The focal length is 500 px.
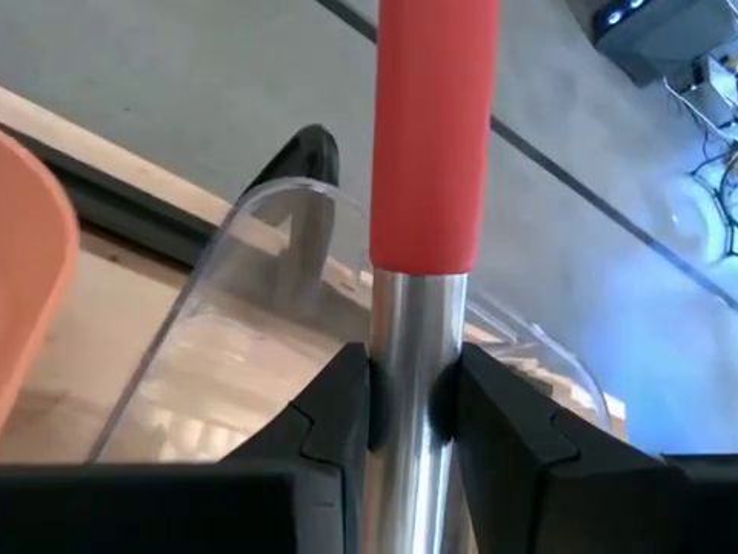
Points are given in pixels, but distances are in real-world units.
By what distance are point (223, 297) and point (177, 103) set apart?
3.659 feet

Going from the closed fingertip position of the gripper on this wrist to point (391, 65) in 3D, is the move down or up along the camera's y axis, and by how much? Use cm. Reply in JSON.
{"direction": "up", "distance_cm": 5.6}

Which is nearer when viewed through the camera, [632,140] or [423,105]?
[423,105]

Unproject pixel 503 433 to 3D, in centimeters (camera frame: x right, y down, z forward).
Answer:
(1.8, 2.1, 6.8)

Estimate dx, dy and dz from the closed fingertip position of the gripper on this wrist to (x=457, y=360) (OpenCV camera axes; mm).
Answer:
(7, -4, -18)

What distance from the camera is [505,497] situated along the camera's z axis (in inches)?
2.71

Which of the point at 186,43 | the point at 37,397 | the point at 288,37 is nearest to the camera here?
the point at 37,397

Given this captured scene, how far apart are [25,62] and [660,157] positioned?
9.473 ft

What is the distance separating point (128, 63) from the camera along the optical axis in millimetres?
1134

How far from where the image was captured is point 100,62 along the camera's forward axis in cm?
109.8

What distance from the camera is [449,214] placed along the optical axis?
0.09 meters

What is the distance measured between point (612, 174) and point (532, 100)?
0.56 m

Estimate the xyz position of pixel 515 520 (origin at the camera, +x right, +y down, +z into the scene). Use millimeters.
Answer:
(19, 32, 66)

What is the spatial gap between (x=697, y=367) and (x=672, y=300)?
0.31 meters

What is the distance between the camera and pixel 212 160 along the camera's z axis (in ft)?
3.82

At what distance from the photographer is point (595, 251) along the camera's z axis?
81.78 inches

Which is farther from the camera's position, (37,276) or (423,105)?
(37,276)

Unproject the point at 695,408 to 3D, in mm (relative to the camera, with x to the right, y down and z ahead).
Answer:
(1393, 561, 2132)

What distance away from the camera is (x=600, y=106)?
2.53 m

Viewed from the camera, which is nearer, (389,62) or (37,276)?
(389,62)

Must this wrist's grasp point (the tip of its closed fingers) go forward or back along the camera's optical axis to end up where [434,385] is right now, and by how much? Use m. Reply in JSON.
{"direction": "back", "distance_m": 0.018}

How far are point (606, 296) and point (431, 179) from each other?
84.77 inches

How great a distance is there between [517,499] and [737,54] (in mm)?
4116

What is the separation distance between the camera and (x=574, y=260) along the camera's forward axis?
1.96 metres

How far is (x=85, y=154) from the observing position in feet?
0.70

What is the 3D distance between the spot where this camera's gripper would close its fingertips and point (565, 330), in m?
1.83

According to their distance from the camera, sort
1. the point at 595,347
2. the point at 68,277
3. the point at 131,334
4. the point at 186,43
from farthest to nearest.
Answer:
the point at 595,347 > the point at 186,43 > the point at 131,334 > the point at 68,277
